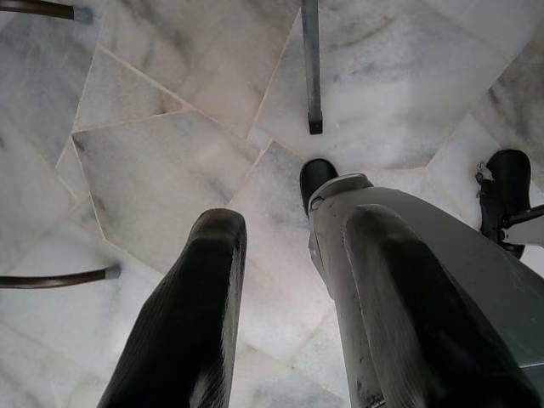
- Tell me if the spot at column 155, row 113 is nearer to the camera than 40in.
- Yes.
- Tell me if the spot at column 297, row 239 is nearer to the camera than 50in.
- Yes.
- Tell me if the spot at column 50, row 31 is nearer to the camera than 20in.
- No.
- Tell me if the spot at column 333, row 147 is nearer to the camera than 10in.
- No.
